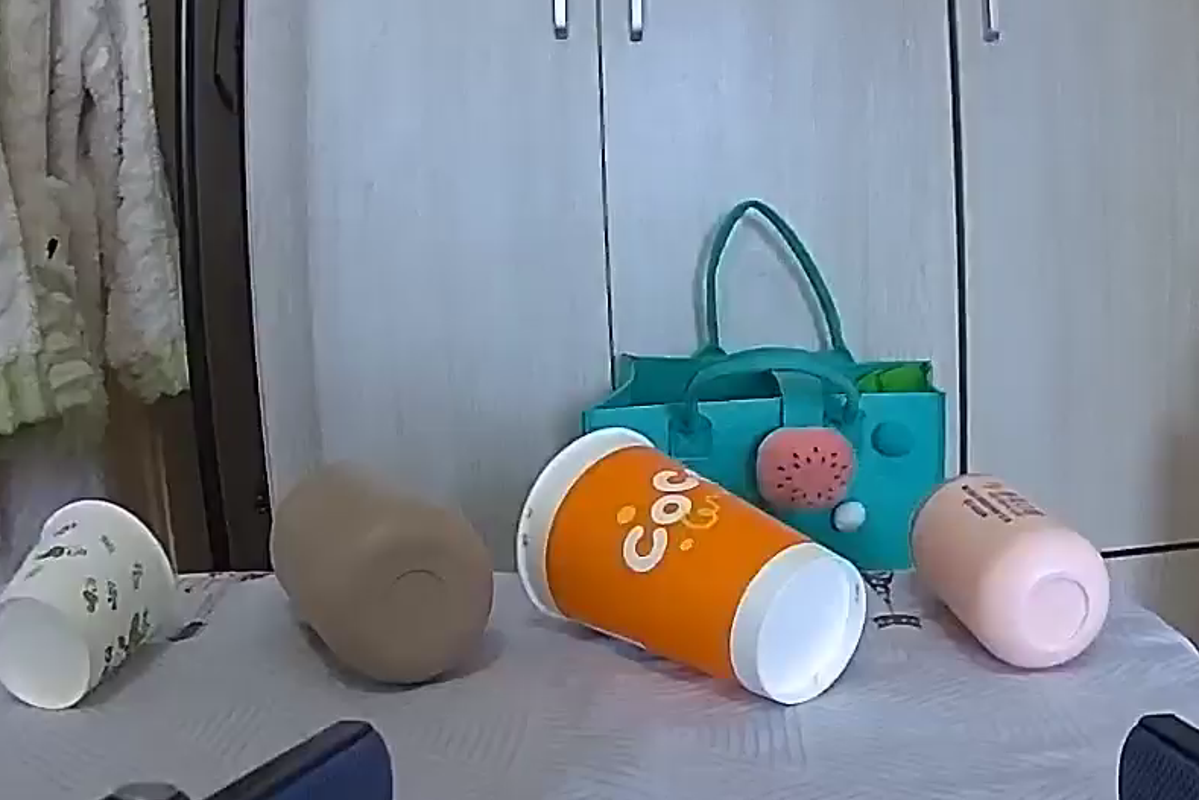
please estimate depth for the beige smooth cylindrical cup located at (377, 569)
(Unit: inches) 16.3 in
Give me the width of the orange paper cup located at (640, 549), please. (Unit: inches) 2.7 in
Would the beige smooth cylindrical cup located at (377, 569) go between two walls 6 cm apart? no
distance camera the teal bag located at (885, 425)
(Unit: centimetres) 91.8 cm
